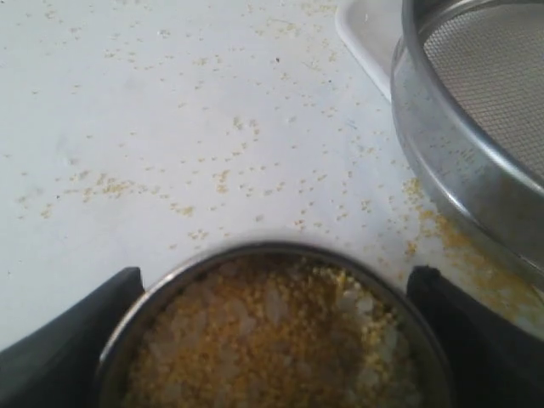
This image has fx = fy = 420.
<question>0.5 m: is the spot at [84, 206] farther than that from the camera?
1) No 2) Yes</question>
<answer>1</answer>
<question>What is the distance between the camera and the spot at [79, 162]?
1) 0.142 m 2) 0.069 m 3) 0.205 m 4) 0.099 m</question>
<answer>3</answer>
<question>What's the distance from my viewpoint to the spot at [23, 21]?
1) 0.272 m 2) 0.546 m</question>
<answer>1</answer>
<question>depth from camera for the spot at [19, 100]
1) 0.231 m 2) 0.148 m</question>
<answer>1</answer>
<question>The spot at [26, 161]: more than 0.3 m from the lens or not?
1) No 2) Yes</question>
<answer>1</answer>
